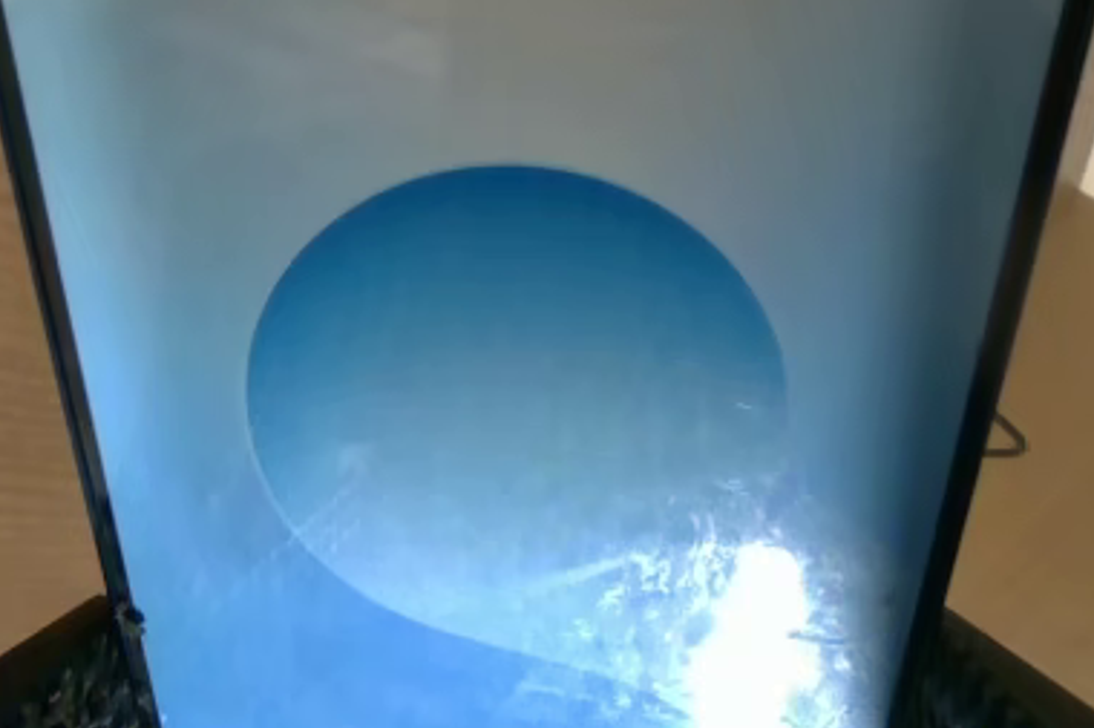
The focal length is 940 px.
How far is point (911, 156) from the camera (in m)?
0.066
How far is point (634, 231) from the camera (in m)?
0.069
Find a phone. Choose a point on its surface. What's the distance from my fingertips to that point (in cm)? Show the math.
Where the fingertips would meet: pixel (518, 654), depth ≈ 9.5 cm
Phone: pixel (536, 107), depth ≈ 6.6 cm
Forward = object depth − fingertip depth = 6.6 − 9.5 = -2.9 cm
Right of the fingertips ≈ 0.2 cm
Down from the fingertips ≈ -4.9 cm
Straight-line distance = √(forward² + right² + down²) = √((-2.9)² + 0.2² + (-4.9)²) = 5.7 cm
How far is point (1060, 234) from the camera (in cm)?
89.7
